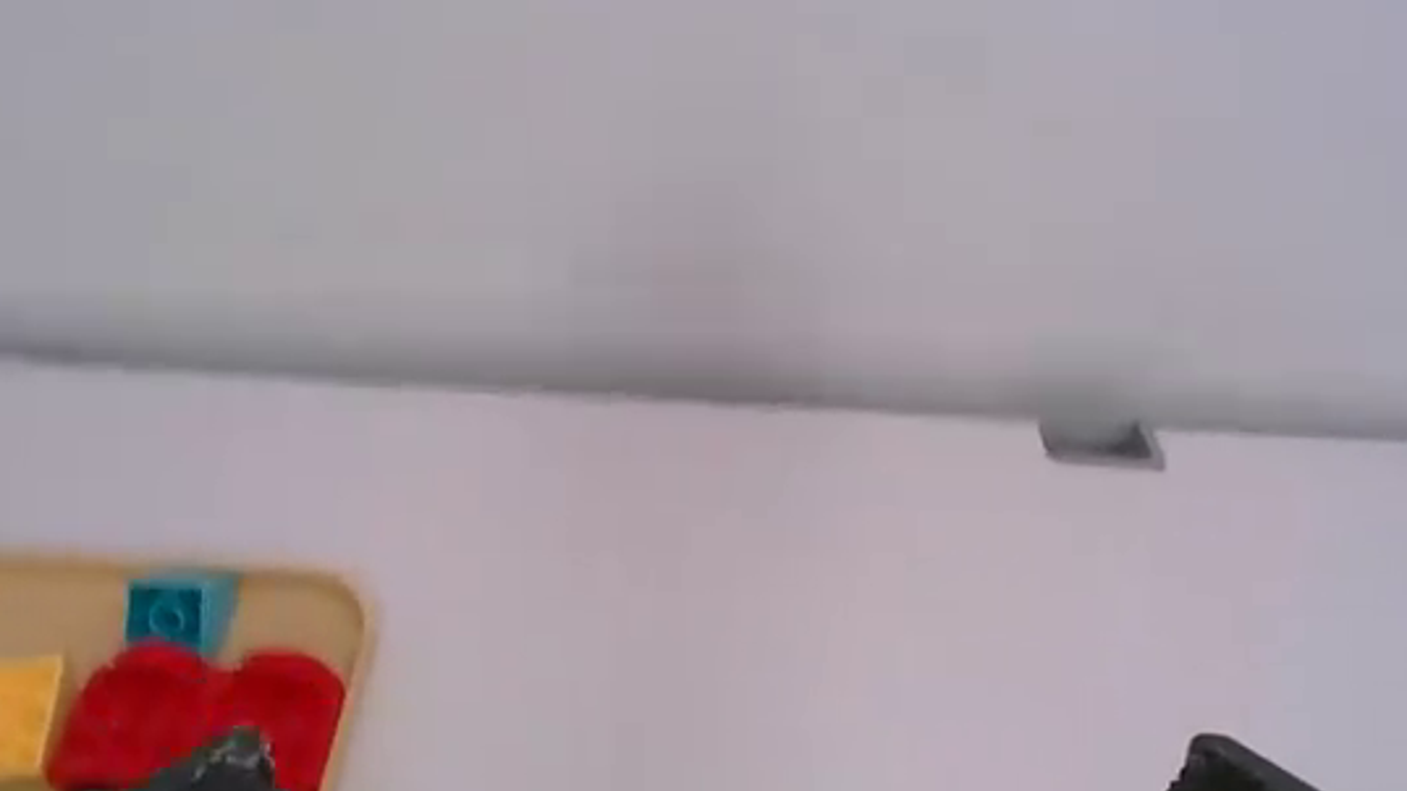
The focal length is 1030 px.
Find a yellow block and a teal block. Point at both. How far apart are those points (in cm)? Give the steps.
Yellow block: pixel (3, 721), depth: about 37.6 cm
Teal block: pixel (176, 611), depth: about 41.0 cm
Gap in the image plane: about 5.8 cm
Depth gap = 41.0 - 37.6 = 3.4 cm
Straight-line distance = sqrt(gap in the image plane^2 + depth gap^2) = sqrt(5.8^2 + 3.4^2) = 6.7 cm
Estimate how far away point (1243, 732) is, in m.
0.440
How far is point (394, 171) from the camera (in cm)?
49.0
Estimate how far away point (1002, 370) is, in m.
0.574
